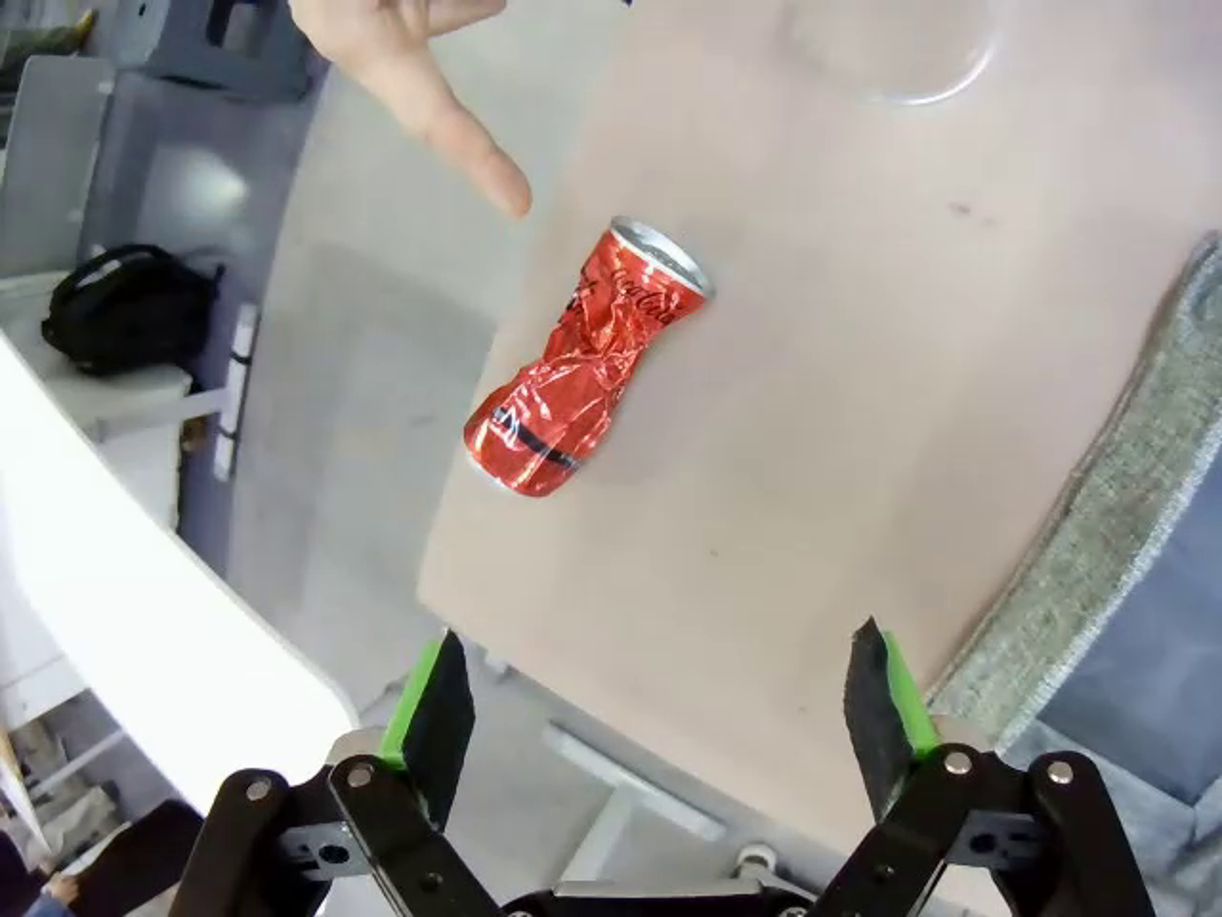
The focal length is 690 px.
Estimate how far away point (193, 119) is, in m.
1.424
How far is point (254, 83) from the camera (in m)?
1.223
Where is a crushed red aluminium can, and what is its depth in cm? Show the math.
Position in the image: (541, 425)
Edges: (495, 479), (673, 242)
Span in the image = sqrt((673 - 495)^2 + (479 - 242)^2) = 296 px
Actual span: about 13.1 cm
Depth = focal length * actual span / span in the image = 690 * 13.1 / 296 = 30.5 cm
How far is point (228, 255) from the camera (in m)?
1.461
